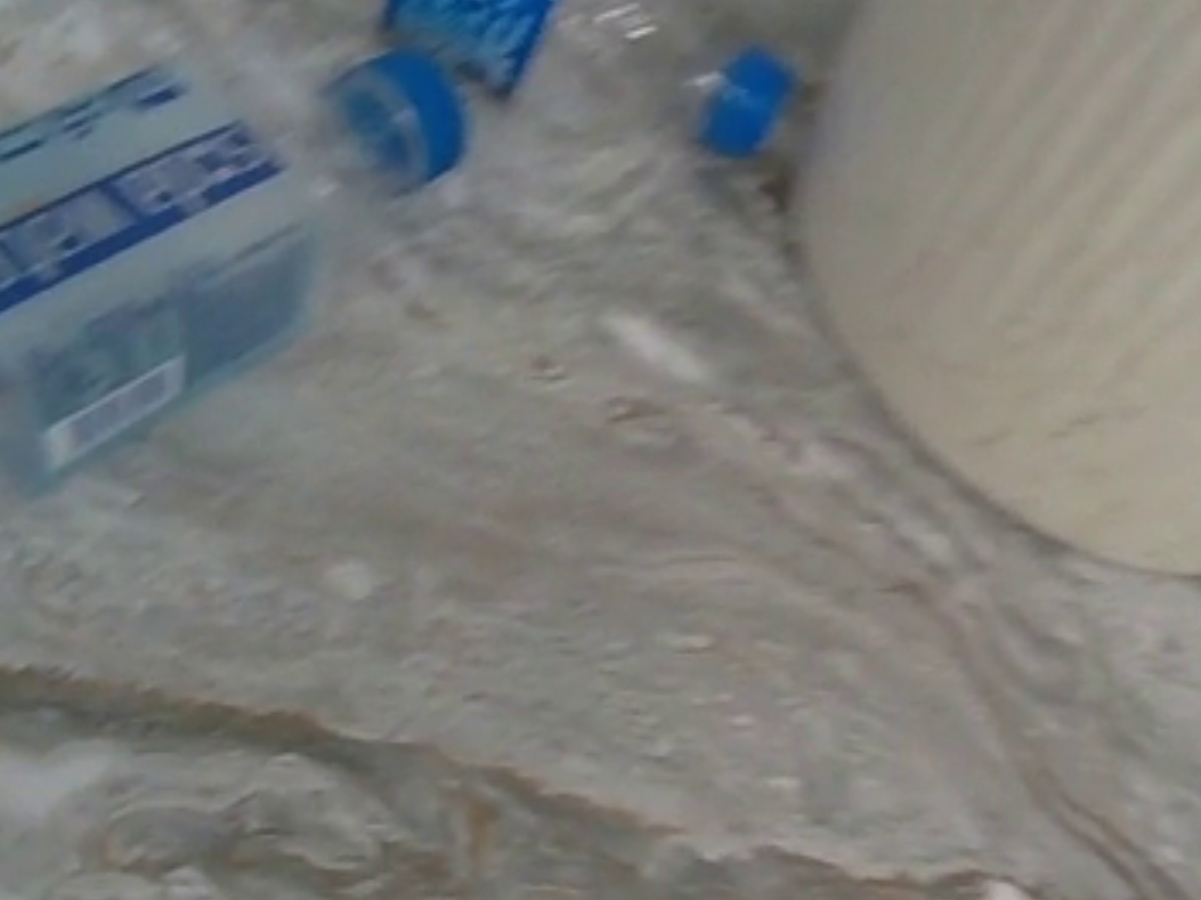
Which one is farther, camera-wise: the blue cap @ (402, 107) or the blue label @ (53, 244)? Answer: the blue cap
What's the actual width across the blue cap @ (402, 107)? Answer: roughly 28 mm
